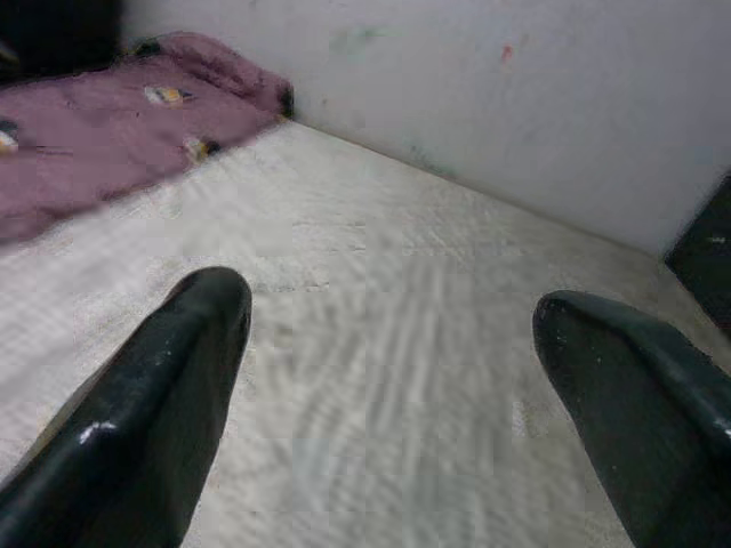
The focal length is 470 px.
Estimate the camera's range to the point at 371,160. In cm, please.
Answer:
roughly 134.0 cm
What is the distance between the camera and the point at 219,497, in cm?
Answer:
roughly 43.1 cm
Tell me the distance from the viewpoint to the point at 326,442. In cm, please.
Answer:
roughly 51.6 cm
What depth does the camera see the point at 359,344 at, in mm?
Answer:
roughly 668 mm
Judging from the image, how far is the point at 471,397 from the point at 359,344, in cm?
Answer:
roughly 17.3 cm
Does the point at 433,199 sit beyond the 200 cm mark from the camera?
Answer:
no
